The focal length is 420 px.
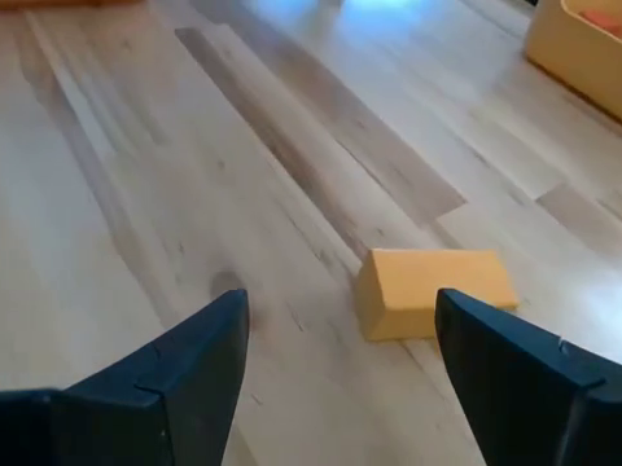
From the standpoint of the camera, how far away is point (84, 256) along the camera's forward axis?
0.186 m

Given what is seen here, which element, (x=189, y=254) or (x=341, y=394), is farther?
(x=189, y=254)

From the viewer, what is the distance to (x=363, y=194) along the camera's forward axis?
0.242m

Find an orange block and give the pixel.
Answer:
[430,290]

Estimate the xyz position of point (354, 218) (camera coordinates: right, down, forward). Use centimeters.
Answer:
(2.3, -0.8, 23.0)

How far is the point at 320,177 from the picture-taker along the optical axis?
0.802ft

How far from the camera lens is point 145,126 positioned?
0.244 m

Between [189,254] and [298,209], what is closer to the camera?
[189,254]

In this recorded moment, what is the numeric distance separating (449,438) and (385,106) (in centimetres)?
21.7

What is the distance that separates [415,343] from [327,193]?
0.094 m

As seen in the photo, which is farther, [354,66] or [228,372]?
[354,66]

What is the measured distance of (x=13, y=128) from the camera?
0.225 metres

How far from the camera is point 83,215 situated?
0.199 m

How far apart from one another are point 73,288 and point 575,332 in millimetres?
236

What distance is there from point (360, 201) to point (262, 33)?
0.600ft

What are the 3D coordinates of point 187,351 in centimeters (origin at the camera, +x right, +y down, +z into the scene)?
(-2.1, 2.0, 7.1)

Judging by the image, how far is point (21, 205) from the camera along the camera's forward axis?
0.645 ft

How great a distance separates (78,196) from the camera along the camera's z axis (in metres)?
0.206
